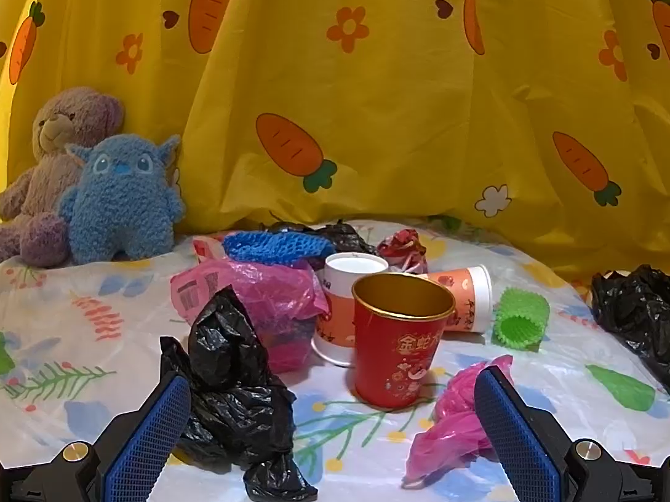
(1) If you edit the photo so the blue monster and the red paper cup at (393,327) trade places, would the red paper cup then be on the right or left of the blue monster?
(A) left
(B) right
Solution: A
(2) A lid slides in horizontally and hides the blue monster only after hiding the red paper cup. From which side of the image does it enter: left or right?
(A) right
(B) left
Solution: A
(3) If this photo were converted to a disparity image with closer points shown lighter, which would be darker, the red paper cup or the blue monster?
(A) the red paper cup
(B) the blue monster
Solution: B
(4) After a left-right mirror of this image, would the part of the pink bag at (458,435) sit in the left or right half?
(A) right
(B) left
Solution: B
